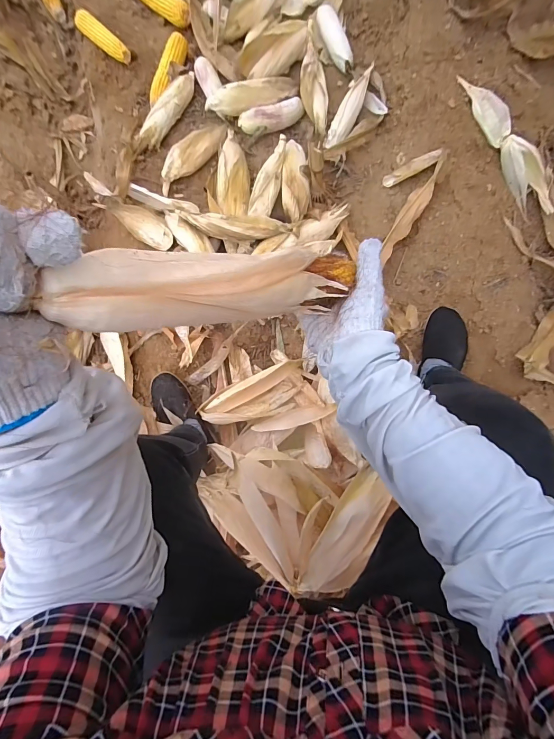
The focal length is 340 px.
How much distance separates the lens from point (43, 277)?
18.5cm

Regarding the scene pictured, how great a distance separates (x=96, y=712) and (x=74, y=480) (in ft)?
0.461

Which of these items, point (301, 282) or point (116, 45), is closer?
point (301, 282)

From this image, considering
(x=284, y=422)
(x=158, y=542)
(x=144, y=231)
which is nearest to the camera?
(x=158, y=542)

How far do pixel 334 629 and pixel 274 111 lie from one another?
105.4cm

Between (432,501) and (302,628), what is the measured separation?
0.163 metres

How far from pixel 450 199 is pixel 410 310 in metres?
0.303

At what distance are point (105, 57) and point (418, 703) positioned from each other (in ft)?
4.756

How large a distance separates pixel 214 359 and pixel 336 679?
2.150ft

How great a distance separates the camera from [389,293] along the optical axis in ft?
2.785

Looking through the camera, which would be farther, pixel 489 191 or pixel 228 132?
pixel 228 132

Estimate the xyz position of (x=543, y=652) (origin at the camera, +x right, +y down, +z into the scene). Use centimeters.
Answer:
(16.2, 17.2, 20.4)

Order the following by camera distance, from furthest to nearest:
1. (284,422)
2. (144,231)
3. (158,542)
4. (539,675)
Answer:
(144,231) → (284,422) → (158,542) → (539,675)

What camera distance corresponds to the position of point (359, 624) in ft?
0.970

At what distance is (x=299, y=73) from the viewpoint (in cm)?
90.5

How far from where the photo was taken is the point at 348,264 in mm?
373

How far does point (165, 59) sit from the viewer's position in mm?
909

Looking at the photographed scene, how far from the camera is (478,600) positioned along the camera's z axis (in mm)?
267

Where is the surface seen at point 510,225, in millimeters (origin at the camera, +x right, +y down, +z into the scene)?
(542, -332, 779)

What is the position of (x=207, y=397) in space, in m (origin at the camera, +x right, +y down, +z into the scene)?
(-0.175, 0.071, 0.845)

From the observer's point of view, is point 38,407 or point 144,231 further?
point 144,231

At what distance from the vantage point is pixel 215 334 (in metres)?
0.826

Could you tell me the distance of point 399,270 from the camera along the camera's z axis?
0.846 m
